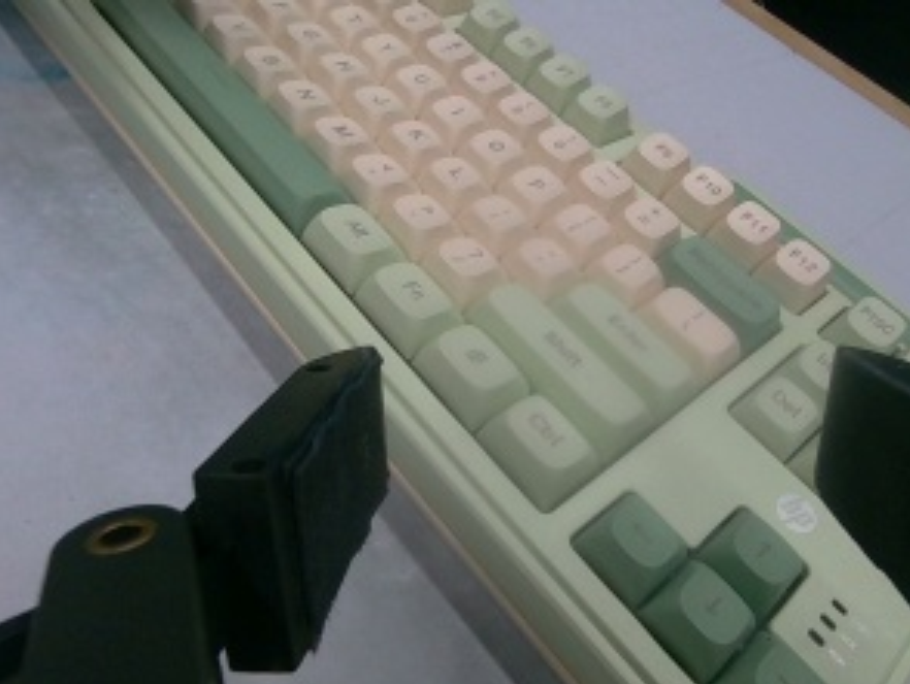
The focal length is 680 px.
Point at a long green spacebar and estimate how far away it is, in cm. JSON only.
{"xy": [270, 156], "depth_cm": 17.6}
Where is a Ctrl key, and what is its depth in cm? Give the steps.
Position in the image: (530, 437)
Endpoints: (504, 409), (574, 488)
Apparent size = √((574 − 504)² + (488 − 409)²) = 106 px
Actual size ≈ 2.2 cm
Depth = focal length × actual size ÷ apparent size = 680 × 2.2 ÷ 106 = 14.1 cm
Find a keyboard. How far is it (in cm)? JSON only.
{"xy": [444, 205], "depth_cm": 18.5}
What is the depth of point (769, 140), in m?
0.331
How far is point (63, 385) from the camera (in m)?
0.150
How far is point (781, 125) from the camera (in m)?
0.345
